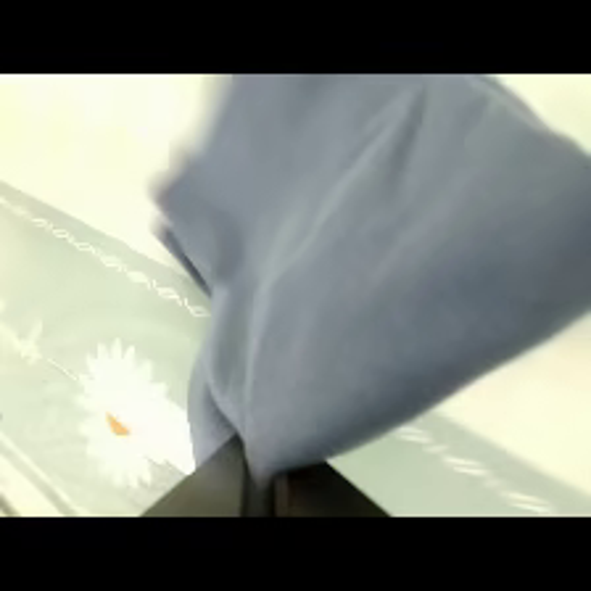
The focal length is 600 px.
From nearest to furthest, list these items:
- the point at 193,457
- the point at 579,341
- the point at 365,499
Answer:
1. the point at 365,499
2. the point at 579,341
3. the point at 193,457

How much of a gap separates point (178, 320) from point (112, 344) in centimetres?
8.4

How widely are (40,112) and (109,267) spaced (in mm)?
160

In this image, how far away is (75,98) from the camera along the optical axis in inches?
19.71

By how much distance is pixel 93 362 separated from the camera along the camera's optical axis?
531mm

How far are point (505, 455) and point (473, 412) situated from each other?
0.03 m

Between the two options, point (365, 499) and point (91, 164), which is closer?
point (365, 499)

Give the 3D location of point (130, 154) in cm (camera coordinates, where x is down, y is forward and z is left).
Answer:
(-13.5, 46.7, 9.7)

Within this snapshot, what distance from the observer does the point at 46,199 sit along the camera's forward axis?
0.55m

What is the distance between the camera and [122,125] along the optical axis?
1.534 ft

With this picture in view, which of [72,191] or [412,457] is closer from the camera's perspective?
[412,457]

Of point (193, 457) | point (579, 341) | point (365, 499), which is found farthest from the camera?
point (193, 457)

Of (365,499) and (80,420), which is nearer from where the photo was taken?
(365,499)

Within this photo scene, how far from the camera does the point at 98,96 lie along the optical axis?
1.576ft

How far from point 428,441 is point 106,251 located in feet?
0.99

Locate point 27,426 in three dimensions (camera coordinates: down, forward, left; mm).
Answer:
(100, 620, 235)

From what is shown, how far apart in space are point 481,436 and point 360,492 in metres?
0.20

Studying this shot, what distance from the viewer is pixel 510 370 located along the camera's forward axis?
30.5 cm

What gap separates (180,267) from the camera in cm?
45.1

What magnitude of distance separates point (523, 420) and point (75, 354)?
15.23 inches

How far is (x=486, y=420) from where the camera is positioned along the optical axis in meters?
0.32

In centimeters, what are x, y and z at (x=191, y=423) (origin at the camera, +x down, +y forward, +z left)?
(7.2, 45.9, 5.0)

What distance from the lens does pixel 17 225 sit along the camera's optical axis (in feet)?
1.92
